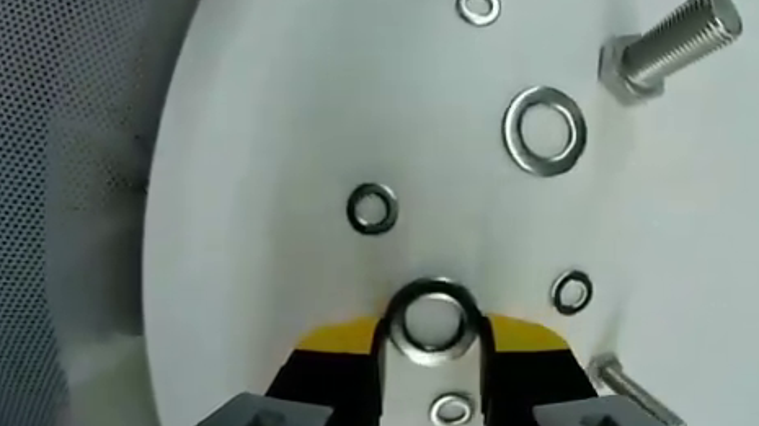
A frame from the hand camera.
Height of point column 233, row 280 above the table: 0 millimeters
